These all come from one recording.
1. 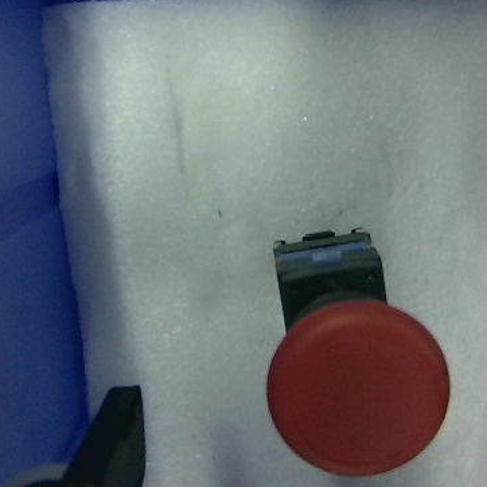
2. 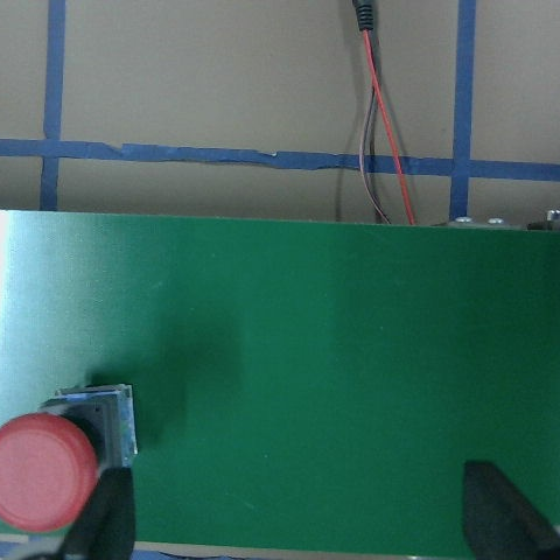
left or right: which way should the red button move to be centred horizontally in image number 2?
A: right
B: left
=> A
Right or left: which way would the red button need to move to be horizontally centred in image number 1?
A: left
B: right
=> A
